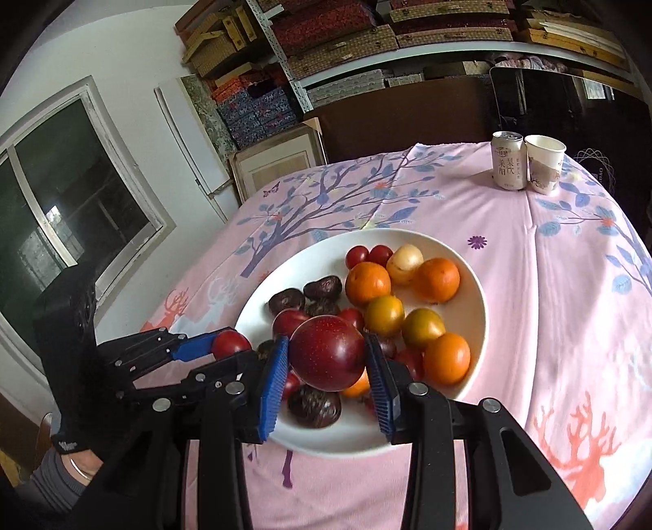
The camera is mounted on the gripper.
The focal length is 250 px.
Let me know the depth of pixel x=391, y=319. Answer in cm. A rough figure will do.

21cm

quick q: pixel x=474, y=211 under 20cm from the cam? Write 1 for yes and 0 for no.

0

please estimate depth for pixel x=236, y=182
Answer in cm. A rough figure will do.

144cm

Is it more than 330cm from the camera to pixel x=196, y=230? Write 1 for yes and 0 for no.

0

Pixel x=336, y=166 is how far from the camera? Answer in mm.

616mm

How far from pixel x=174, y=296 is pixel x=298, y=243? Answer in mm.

289mm

